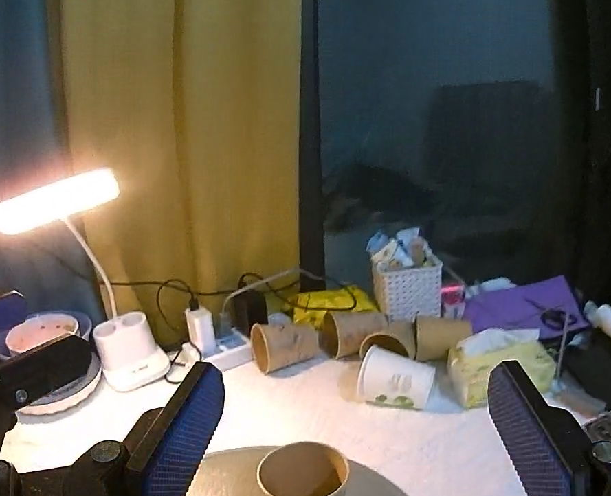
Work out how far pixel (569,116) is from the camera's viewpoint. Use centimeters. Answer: 97.5 cm.
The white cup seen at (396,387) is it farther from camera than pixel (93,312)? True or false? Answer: False.
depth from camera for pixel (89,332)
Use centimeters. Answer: 54.9 cm.
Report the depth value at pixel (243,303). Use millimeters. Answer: 637 mm.
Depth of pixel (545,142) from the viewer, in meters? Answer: 1.060 m.
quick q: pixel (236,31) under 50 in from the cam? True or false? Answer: True.
